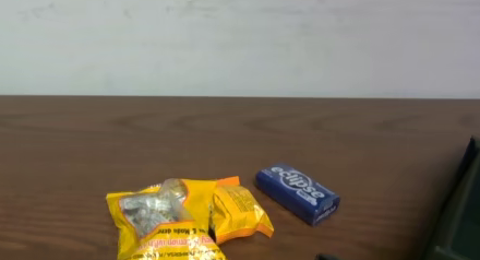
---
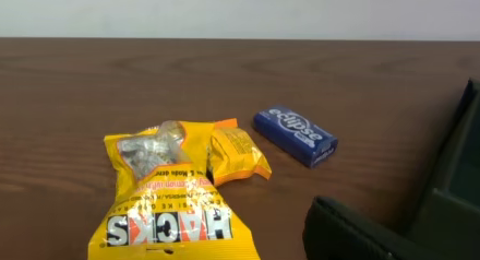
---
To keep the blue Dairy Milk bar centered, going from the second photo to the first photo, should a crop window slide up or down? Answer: down
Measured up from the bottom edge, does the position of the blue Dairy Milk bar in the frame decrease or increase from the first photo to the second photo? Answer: increase
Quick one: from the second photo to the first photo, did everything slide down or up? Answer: down
